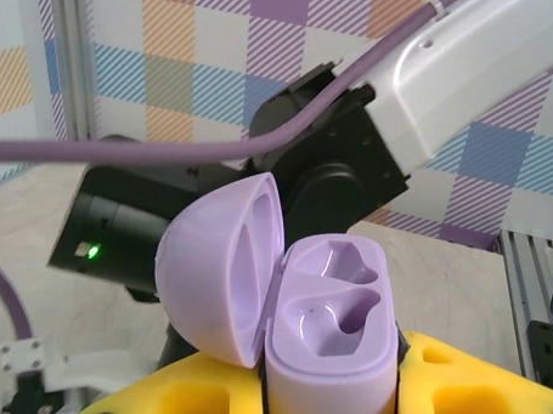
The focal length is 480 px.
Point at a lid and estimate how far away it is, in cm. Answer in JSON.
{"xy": [221, 248], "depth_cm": 6.4}
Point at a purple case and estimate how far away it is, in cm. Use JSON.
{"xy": [316, 307], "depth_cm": 7.6}
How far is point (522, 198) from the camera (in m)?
0.728
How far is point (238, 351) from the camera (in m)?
0.065
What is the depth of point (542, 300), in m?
0.607
